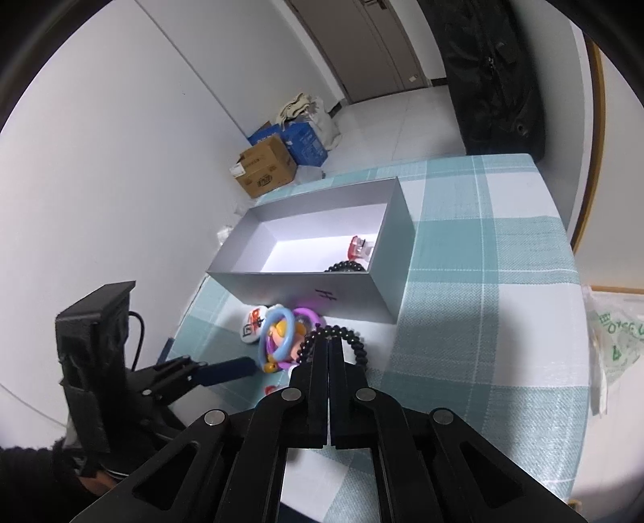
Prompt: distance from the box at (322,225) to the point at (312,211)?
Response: 2.0 cm

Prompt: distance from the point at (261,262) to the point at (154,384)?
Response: 18.9 cm

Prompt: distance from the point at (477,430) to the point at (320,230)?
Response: 23.4 cm

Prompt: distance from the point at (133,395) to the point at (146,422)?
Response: 3.5 cm

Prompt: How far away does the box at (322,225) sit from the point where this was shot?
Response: 26.0 cm

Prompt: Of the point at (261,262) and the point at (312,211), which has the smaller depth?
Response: The point at (312,211)

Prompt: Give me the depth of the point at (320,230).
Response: 26.6 cm

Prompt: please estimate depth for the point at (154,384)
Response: 15.0 cm

